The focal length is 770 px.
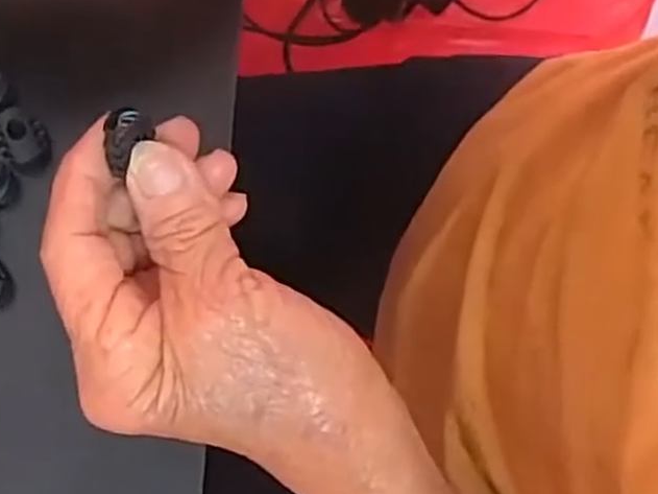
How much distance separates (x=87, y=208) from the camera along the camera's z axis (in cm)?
20.9

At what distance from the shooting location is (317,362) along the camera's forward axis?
0.21 m

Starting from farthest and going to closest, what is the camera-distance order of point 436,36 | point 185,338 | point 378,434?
point 436,36
point 378,434
point 185,338

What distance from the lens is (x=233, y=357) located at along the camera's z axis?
0.20 m

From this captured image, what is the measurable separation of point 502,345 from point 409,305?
0.05 meters

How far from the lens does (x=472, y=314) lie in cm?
33.0

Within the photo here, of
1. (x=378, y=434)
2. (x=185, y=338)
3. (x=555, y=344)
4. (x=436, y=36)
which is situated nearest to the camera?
(x=185, y=338)

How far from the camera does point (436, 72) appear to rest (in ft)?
1.73

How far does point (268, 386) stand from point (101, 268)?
0.05m

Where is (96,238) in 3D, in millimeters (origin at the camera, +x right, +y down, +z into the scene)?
(-64, -2, 207)

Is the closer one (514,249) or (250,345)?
(250,345)

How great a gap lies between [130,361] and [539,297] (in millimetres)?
169

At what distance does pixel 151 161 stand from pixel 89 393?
0.07m

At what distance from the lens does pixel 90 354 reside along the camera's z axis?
19.6 centimetres

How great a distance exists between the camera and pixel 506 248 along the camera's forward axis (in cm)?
32.8

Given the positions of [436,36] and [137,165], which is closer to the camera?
[137,165]

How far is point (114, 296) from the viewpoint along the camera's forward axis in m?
0.20

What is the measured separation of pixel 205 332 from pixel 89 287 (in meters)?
0.03

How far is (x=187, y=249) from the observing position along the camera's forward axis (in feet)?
0.69

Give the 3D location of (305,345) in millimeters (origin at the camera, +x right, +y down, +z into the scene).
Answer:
(-7, 26, 208)

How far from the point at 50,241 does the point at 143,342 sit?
0.126 ft

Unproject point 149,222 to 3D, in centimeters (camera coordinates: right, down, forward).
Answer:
(-5.2, -0.7, 21.8)

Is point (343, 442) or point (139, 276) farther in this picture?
point (139, 276)
